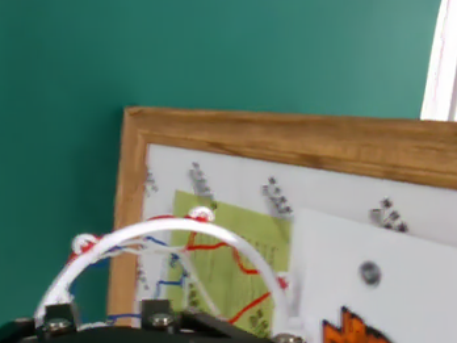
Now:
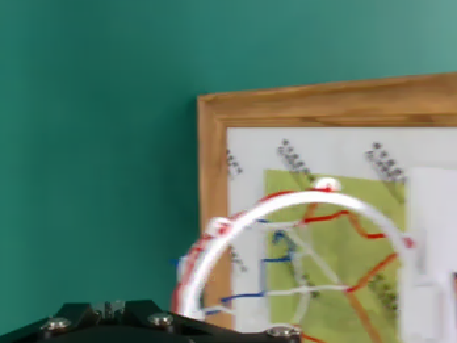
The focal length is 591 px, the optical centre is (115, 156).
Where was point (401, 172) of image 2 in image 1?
[290, 211]
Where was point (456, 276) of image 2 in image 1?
[323, 323]
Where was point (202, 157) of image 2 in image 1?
[122, 169]
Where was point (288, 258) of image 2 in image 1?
[181, 282]
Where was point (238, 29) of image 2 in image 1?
[174, 45]
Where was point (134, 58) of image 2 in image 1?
[65, 61]
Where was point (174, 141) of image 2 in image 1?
[96, 149]
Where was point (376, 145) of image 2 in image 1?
[271, 180]
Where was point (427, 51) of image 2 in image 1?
[361, 92]
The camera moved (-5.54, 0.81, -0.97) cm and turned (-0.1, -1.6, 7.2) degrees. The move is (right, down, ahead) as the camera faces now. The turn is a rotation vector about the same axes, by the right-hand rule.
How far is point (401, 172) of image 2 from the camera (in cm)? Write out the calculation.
In image 1: (290, 211)
Lens distortion: small
Without the rotation = (290, 211) rotated by (0.1, 1.6, -7.2) degrees = (314, 187)
Parallax in x = 314 - 401 = -87 px
Pixels from centre = 314 - 115 = 199 px
Depth = (focal length · move right - pixels from centre · move ahead) / parallax = (591 · (-5.54) - 199 · (-0.97)) / (-87) = (-3274.14 - (-193.03)) / (-87) = -3081.11 / (-87) = 35.4 cm
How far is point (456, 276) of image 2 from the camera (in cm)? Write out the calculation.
In image 1: (323, 323)
Lens distortion: small
Without the rotation = (323, 323) rotated by (0.1, 1.6, -7.2) degrees = (361, 295)
Parallax in x = 361 - 456 = -95 px
Pixels from centre = 361 - 115 = 246 px
Depth = (focal length · move right - pixels from centre · move ahead) / parallax = (591 · (-5.54) - 246 · (-0.97)) / (-95) = (-3274.14 - (-238.62)) / (-95) = -3035.52 / (-95) = 32.0 cm
